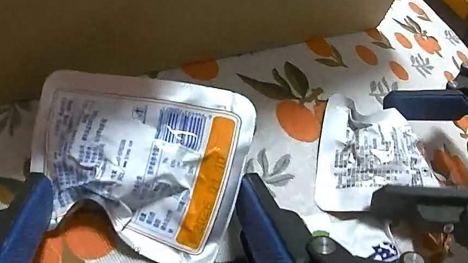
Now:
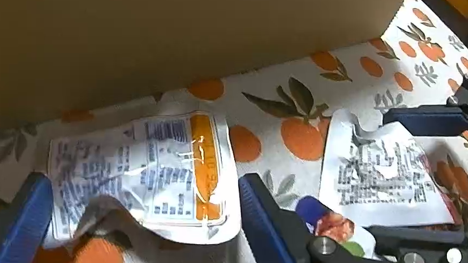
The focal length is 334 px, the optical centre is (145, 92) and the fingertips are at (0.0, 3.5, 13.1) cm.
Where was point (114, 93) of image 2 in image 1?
[109, 71]
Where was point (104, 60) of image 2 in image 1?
[100, 35]
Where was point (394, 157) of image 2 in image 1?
[391, 141]
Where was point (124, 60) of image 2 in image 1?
[120, 36]
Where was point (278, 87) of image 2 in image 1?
[274, 70]
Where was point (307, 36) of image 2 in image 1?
[303, 23]
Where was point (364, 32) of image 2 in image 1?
[360, 21]
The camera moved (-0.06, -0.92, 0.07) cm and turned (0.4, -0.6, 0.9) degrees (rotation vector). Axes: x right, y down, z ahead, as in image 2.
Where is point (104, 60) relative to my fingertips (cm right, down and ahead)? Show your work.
Match in image 1: (100, 35)
Lens distortion: small
With the camera's turn undone = (100, 35) rotated by (-0.4, 0.6, -0.9) degrees = (103, 38)
Disparity in y = 38 − 60 = -22 px
Pixels from centre = 38 − 92 = -54 px
Depth = (focal length × move down − pixels from centre × move ahead) ÷ disparity = (334 × (-0.92) − (-54) × 0.07) ÷ (-22) = (-307.28 − (-3.78)) ÷ (-22) = -303.5 ÷ (-22) = 13.8 cm
Right of the camera = (x − centre x) × depth ÷ focal length = (104 − 145) × 13.8 ÷ 334 = -1.7 cm
Down from the camera = (y − centre y) × depth ÷ focal length = (60 − 92) × 13.8 ÷ 334 = -1.3 cm
From the fingertips = (right, down, depth) − fingertips = (-1.7, -1.3, 13.8) − (0.0, 3.5, 13.1) = (-1.7, -4.8, 0.7) cm
Would the fingertips close on that exact spot? no
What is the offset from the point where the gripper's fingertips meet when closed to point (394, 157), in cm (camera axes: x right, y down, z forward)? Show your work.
Match in image 1: (391, 141)
Lens distortion: too large to triangulate
Depth by eye ≈ 12.4 cm
Right of the camera ≈ 11.9 cm
Down from the camera ≈ 3.1 cm
From the fingertips = (right, down, depth) − fingertips = (11.9, 3.1, 12.4) − (0.0, 3.5, 13.1) = (11.9, -0.4, -0.7) cm
Would the fingertips close on that exact spot? no
